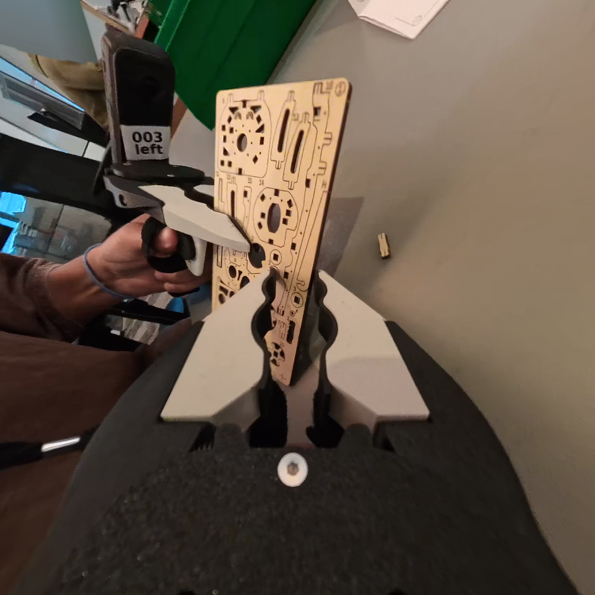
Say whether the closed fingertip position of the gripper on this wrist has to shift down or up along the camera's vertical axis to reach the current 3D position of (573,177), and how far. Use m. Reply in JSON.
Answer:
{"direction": "up", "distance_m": 0.034}

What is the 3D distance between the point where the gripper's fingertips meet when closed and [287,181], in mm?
51

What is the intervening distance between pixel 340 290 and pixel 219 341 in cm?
5.6

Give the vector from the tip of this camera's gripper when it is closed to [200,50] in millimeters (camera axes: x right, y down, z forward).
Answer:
(-105, -255, 121)

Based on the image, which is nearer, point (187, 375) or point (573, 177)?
point (187, 375)

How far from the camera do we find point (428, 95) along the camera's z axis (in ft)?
0.51

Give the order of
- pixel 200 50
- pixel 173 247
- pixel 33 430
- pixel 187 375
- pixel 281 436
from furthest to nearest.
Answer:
1. pixel 200 50
2. pixel 33 430
3. pixel 173 247
4. pixel 281 436
5. pixel 187 375

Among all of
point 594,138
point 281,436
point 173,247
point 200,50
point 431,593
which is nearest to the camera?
point 431,593

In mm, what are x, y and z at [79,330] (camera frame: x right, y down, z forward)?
(-301, 45, 345)

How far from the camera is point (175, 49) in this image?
0.865 ft

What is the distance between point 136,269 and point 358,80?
0.26 m

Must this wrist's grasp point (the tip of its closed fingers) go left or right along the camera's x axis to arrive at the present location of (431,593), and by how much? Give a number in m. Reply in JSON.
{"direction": "right", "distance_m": 0.020}

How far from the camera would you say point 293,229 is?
134mm

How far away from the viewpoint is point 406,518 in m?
0.04

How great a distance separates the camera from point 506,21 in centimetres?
13.6

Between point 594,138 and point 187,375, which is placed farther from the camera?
point 594,138

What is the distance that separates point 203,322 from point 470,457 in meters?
0.09

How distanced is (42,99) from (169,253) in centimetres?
188.8

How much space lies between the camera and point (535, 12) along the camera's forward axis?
0.418ft

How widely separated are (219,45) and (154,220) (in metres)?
0.24

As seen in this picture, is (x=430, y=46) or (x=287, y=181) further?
(x=430, y=46)

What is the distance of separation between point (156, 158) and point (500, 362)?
296mm

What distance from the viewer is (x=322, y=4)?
278 mm

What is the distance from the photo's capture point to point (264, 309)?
102 millimetres

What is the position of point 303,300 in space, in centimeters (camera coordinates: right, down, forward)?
(0.3, 0.2, 14.1)

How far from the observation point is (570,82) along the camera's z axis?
0.11 meters

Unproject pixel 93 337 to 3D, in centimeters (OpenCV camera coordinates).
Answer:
(-31.7, 6.1, 38.8)
